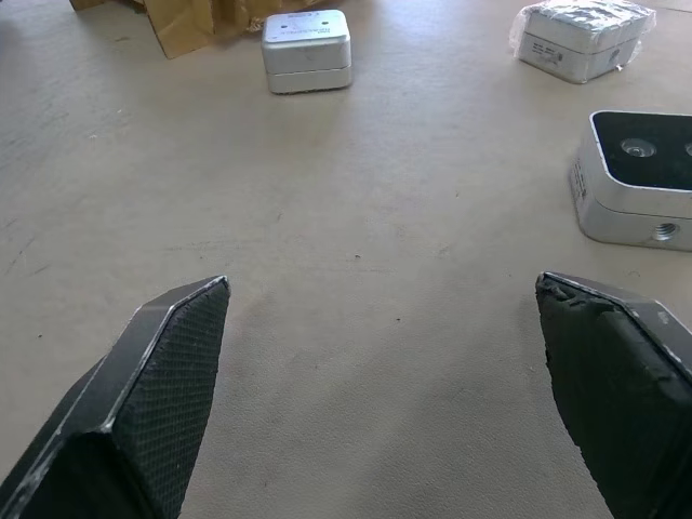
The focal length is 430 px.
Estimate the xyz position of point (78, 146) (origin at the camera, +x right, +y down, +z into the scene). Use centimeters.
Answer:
(-12.2, -5.2, 19.6)

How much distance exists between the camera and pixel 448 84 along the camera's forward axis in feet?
0.719

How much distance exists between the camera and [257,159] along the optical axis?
0.587 feet

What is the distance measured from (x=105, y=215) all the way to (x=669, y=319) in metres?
0.171

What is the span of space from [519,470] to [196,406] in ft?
0.225

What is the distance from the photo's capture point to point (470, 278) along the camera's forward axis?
12.8 cm

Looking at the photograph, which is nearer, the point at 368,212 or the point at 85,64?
the point at 368,212

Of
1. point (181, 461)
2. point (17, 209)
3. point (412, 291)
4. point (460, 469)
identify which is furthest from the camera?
point (17, 209)

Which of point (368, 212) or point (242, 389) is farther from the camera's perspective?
point (368, 212)

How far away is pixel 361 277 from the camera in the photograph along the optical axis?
0.430 ft

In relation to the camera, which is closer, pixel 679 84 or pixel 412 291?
pixel 412 291

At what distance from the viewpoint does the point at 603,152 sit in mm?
134

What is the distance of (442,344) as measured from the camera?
11.3 centimetres

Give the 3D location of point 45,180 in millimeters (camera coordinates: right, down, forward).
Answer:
(-123, -33, 176)

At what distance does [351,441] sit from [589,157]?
4.71 inches

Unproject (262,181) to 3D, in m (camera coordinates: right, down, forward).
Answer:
(-0.031, -0.030, 0.168)

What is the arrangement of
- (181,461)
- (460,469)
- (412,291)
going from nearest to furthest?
(181,461) < (460,469) < (412,291)

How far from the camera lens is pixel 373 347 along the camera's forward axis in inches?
4.49

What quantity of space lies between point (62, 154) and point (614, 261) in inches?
8.91

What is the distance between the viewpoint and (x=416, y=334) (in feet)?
0.380

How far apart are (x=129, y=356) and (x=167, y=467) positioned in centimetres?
1.9

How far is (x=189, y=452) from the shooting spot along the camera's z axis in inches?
2.92
